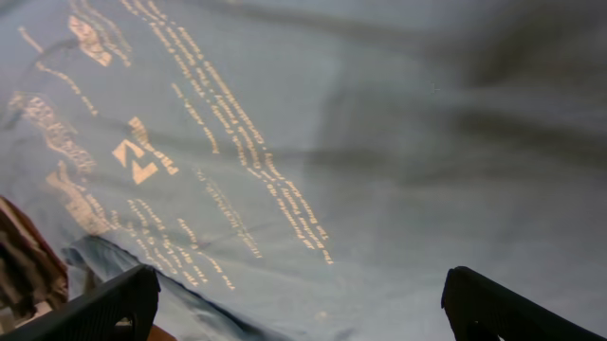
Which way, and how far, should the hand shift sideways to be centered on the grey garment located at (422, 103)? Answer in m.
right 0.057m
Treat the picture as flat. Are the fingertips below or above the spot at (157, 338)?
above
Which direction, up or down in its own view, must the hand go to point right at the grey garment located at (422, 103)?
up
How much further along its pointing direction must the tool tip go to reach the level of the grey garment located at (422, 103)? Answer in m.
0.073m
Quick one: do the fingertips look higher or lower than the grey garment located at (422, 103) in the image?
lower
